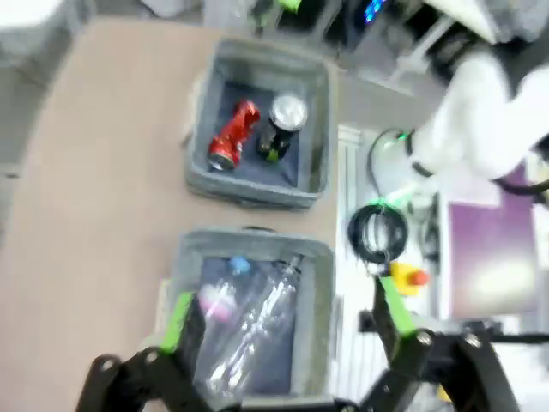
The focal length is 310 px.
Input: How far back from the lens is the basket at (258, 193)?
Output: 476 mm.
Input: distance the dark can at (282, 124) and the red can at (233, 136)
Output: 106 mm.
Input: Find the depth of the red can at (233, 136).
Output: 511 mm.
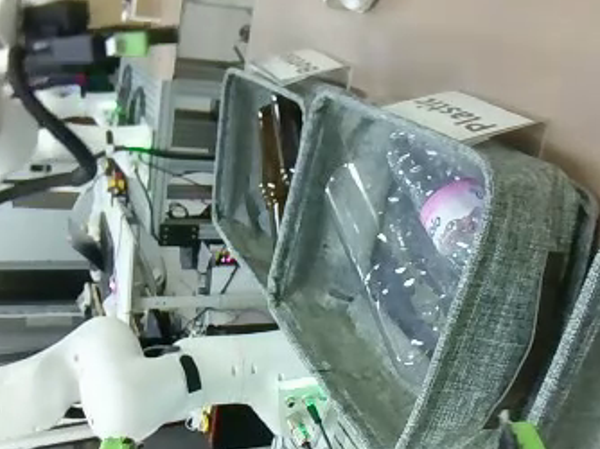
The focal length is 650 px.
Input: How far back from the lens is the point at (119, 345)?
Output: 888 mm.
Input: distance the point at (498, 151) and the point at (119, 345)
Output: 653 mm.
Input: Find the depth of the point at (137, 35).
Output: 664 mm.
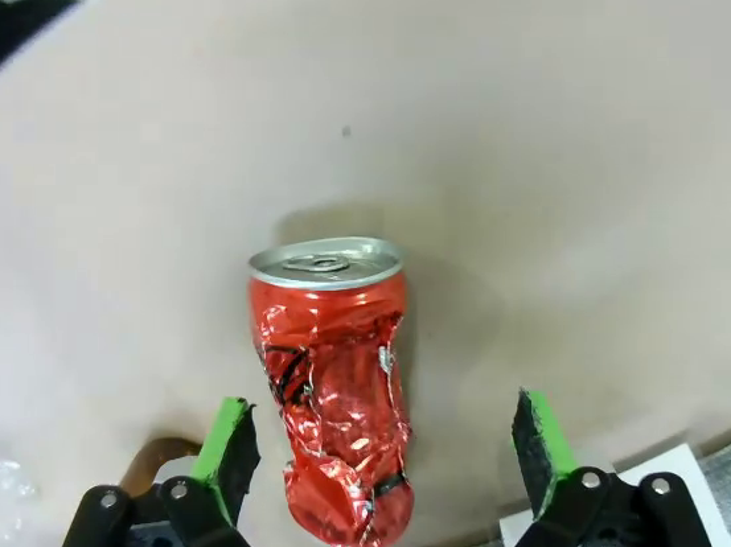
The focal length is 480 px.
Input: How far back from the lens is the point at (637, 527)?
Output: 81 mm.
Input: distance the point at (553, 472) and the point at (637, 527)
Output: 24 mm.
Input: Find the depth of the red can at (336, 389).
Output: 159 mm.
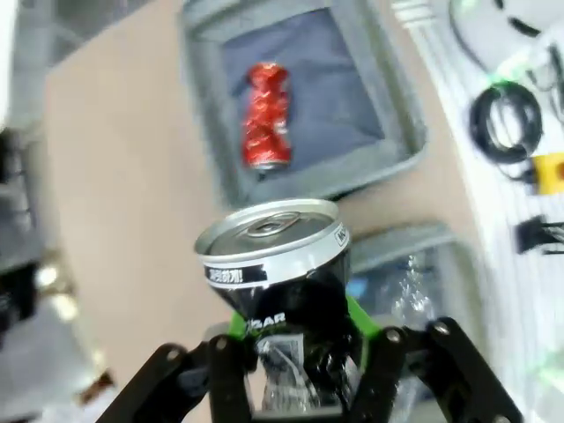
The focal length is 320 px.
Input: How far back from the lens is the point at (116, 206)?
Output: 429 mm.
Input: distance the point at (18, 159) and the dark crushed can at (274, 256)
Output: 2224 mm.
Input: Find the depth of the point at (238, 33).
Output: 384 mm.
